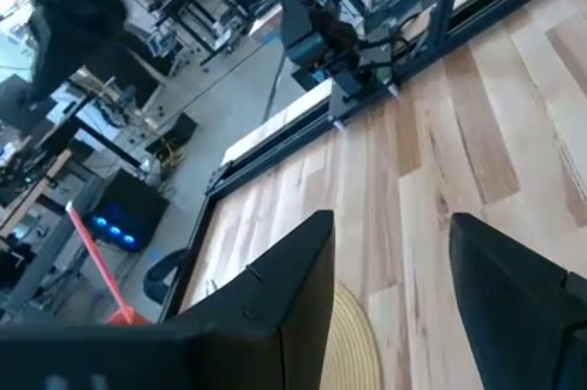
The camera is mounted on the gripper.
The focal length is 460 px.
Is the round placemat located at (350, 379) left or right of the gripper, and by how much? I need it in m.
Probably 0.018 metres left.
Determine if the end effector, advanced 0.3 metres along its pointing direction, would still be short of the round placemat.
no
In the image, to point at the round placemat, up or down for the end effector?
Nudge it down.
